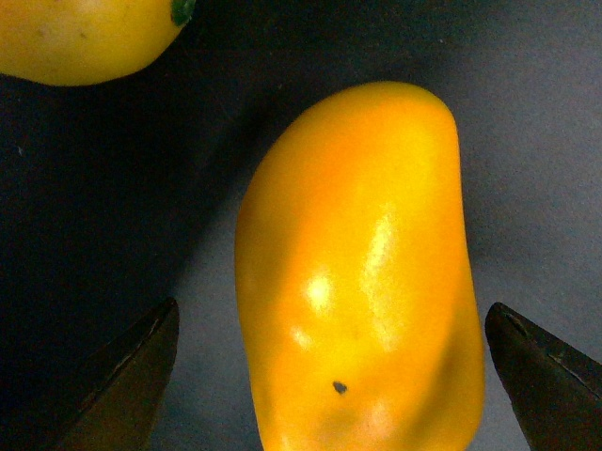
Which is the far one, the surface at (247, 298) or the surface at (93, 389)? the surface at (247, 298)
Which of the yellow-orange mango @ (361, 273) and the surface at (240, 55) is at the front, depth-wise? the yellow-orange mango @ (361, 273)
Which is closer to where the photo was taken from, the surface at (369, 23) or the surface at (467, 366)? the surface at (467, 366)
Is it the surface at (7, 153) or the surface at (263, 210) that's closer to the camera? the surface at (263, 210)
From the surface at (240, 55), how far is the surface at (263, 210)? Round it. 0.06 meters
